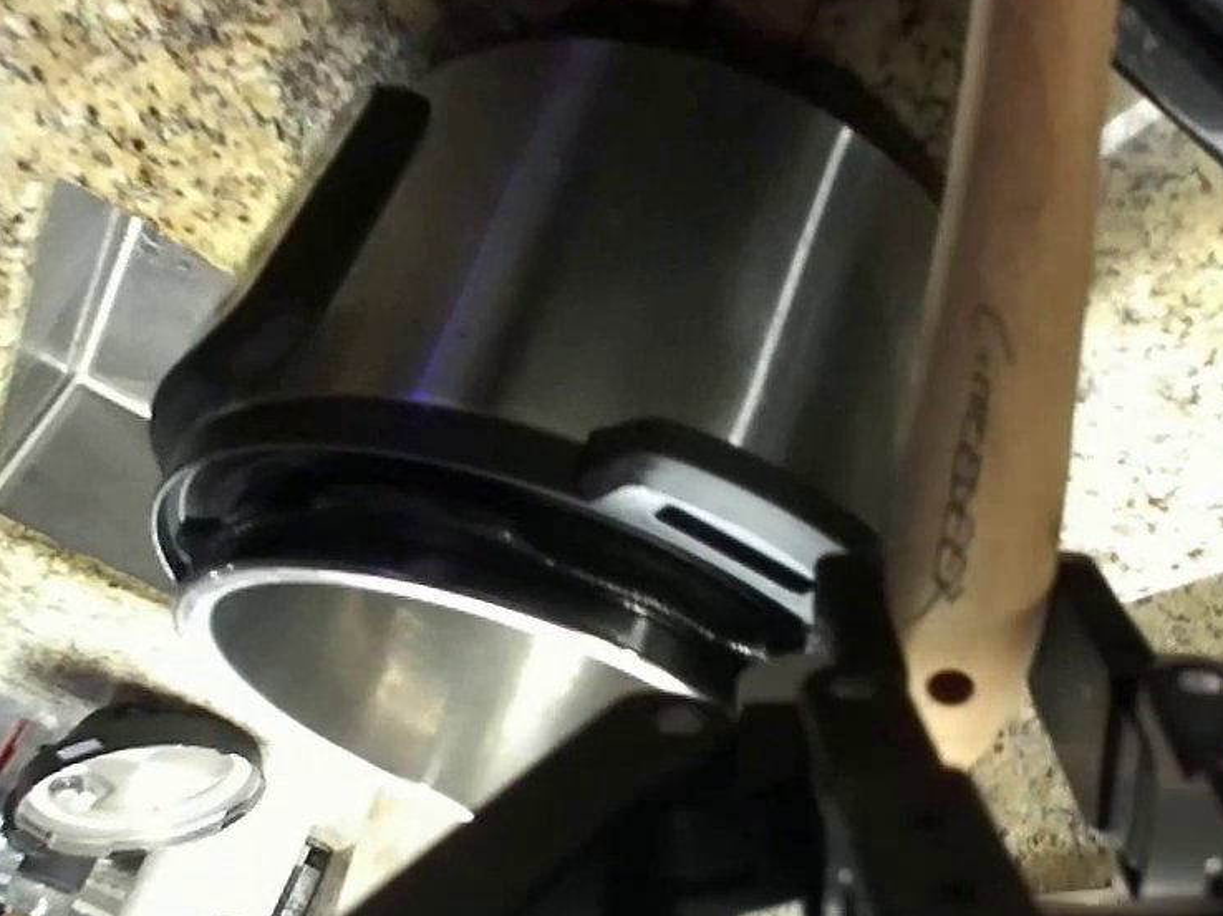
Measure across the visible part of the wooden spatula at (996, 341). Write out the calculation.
Real size ≈ 2.0 cm
Edges: (919, 332), (1077, 351)
Size in the image = √((1077 - 919)² + (351 - 332)²) = 159 px
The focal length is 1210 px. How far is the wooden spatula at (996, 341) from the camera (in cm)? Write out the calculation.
Depth = focal length · real size / size in the image = 1210 · 2.0 / 159 = 15.2 cm
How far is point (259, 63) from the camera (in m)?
0.45
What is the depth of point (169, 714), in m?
1.18
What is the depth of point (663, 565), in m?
0.29
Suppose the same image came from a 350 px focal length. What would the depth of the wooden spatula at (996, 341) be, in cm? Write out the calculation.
Depth = focal length · real size / size in the image = 350 · 2.0 / 159 = 4.4 cm
